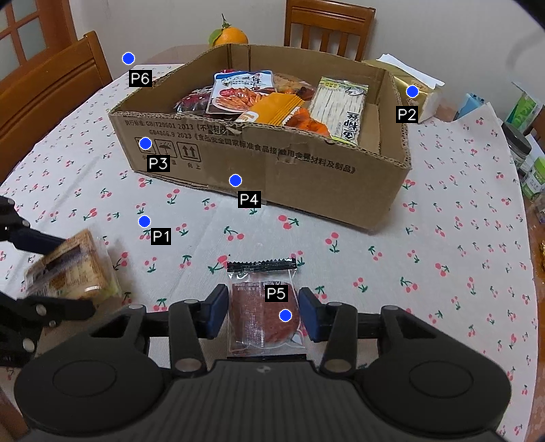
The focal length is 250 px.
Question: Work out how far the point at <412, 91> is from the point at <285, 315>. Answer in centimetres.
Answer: ~37.9 cm

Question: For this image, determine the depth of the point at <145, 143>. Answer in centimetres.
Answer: ~20.0 cm

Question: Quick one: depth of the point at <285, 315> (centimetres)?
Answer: ~13.6 cm

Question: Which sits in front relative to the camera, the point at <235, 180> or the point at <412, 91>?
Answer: The point at <235, 180>

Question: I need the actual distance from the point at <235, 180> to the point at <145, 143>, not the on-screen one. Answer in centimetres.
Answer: ~9.1 cm

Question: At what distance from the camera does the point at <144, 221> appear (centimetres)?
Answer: ~21.1 cm

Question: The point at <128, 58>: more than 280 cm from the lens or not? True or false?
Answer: False

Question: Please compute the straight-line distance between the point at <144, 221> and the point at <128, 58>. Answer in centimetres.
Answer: ~177.8 cm

